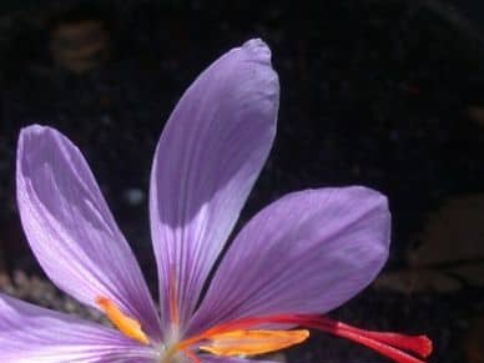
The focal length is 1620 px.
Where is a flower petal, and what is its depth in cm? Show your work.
Position in the image: (210, 167)
Endpoints: (162, 314), (252, 40)
Span in pixels = sqrt((252 - 162)^2 + (314 - 40)^2) = 288 px
Physical span: about 4.1 cm
Distance = focal length * physical span / span in pixels = 1620 * 4.1 / 288 = 23.1 cm
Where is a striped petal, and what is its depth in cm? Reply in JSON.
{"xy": [23, 348], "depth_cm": 22.5}
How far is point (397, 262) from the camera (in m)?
0.306
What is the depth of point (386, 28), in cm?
30.0
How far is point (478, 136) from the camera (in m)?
0.308
